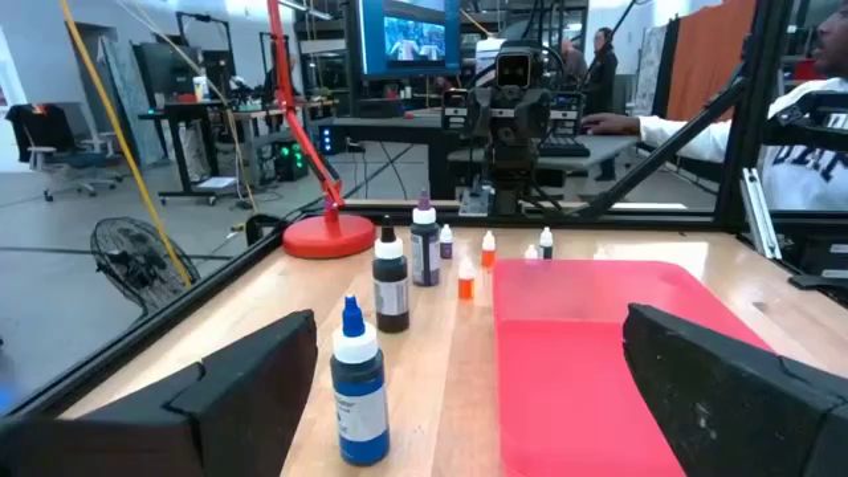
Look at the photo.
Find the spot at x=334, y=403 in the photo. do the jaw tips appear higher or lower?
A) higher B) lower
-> A
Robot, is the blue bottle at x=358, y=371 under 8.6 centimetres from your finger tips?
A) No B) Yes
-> A
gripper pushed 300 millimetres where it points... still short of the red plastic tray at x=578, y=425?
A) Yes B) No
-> B
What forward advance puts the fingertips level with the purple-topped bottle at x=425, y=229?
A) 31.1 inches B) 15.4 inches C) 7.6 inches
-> B
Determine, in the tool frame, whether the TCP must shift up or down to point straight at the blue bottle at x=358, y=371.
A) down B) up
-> A
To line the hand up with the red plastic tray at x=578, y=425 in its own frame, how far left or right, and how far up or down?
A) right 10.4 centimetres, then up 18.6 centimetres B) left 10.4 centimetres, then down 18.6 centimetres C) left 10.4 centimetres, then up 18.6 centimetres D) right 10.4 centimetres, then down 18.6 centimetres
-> D
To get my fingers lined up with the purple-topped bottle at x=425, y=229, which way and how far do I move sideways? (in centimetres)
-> Left 1.4 centimetres
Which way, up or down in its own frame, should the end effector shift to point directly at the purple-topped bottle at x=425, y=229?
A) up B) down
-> B
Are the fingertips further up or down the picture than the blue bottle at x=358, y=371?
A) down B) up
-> B
